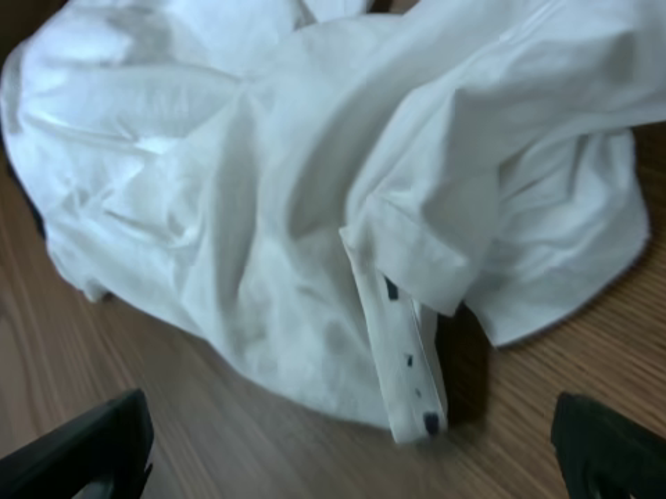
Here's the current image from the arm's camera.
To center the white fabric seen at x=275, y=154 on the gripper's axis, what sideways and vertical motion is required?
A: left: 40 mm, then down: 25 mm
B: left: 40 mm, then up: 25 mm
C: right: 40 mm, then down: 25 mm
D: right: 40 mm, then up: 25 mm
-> B
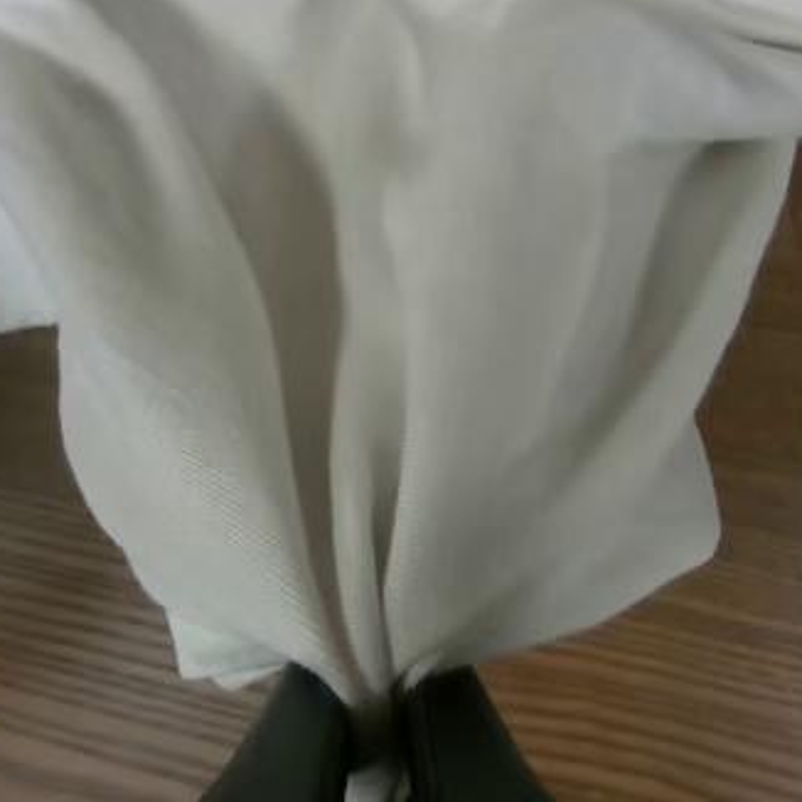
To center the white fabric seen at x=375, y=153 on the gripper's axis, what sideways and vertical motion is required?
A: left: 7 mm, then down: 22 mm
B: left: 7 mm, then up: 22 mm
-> B
